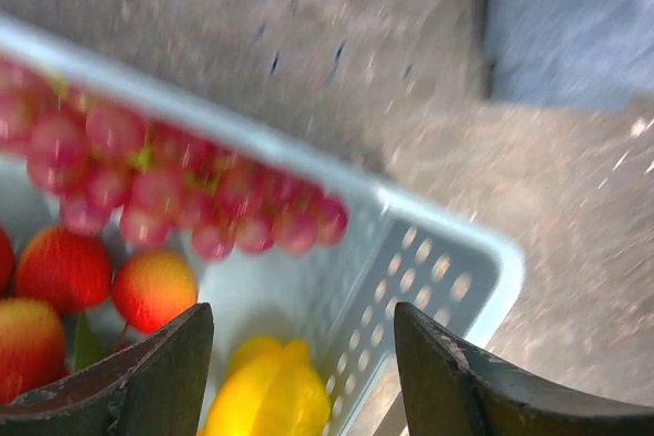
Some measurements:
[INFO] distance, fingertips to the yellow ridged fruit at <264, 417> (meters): 0.069
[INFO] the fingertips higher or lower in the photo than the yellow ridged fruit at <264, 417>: higher
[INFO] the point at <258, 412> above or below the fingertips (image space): below
